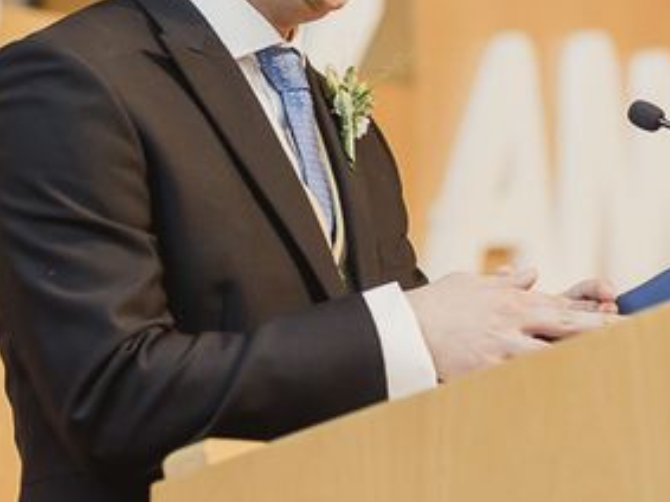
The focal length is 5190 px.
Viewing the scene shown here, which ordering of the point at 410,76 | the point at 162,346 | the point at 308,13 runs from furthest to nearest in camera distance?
the point at 410,76 > the point at 308,13 > the point at 162,346

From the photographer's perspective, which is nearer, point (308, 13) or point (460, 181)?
point (308, 13)

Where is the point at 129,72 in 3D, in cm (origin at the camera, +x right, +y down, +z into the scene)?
(-18, -15, 446)

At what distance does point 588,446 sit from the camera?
10.5 ft

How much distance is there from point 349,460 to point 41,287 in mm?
680

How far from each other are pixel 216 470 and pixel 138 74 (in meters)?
0.75

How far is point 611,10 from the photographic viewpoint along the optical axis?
495 inches

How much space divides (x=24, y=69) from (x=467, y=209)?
709 centimetres

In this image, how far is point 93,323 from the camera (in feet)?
13.5

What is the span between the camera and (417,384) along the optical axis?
411 centimetres

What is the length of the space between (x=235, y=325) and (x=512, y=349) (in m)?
0.37

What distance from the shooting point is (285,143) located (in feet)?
15.5

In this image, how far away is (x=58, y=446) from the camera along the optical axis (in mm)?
4316

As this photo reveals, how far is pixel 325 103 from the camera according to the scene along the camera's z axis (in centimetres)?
498

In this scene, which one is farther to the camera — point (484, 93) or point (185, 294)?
point (484, 93)

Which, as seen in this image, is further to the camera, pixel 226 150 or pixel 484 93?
pixel 484 93

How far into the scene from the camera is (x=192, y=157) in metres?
4.41

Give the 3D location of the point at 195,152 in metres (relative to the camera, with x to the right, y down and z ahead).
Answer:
(-0.12, -0.08, 4.42)

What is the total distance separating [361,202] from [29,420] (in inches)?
20.7

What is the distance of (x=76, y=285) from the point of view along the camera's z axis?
4177mm

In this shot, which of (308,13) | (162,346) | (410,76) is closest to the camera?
(162,346)

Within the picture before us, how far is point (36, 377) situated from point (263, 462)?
54cm

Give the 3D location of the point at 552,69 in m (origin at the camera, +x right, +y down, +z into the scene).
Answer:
(0.51, -0.43, 12.21)
